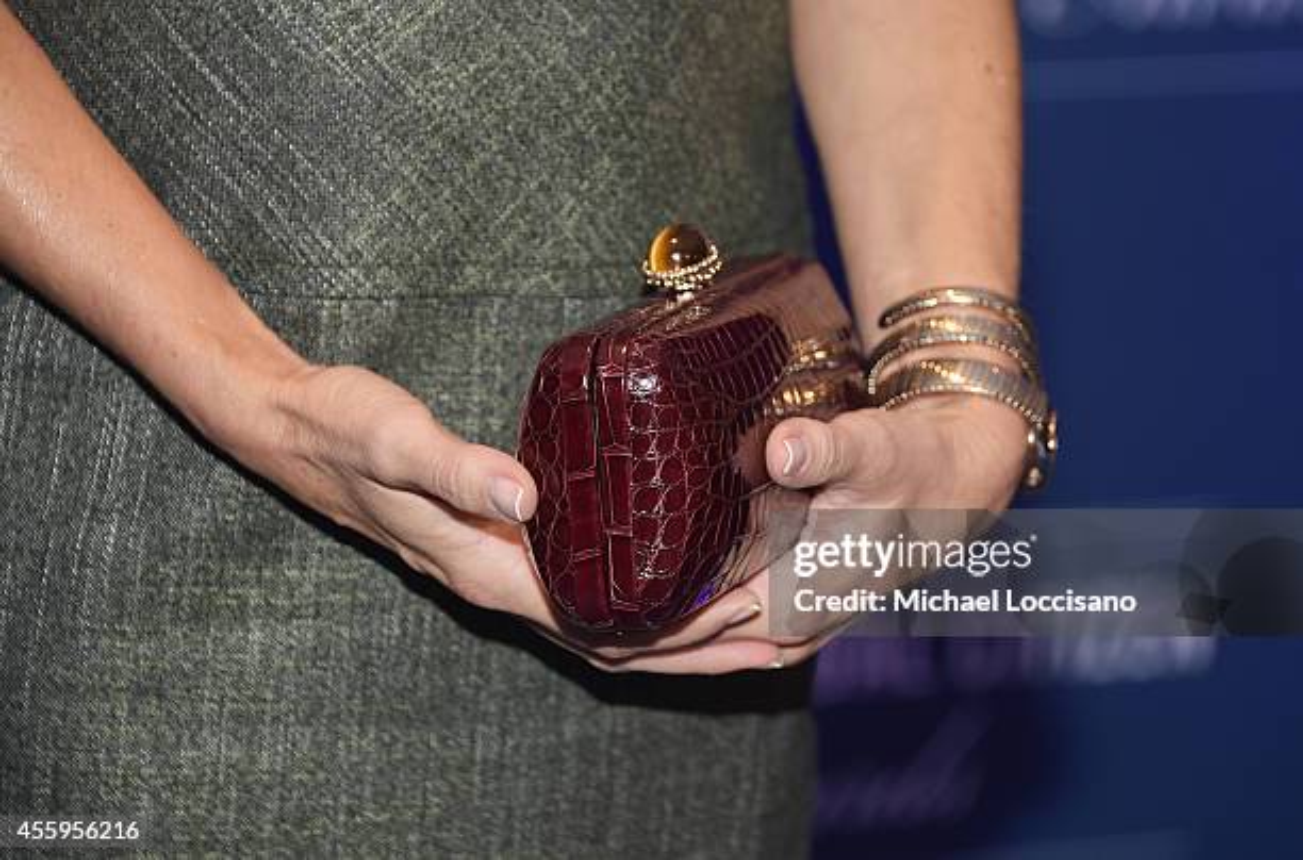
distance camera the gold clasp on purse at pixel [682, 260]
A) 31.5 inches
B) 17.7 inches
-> A
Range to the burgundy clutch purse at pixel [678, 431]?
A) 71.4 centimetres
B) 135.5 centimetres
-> A
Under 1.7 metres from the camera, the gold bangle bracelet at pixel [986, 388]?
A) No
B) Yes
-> B
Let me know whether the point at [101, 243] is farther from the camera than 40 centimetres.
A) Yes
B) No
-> A
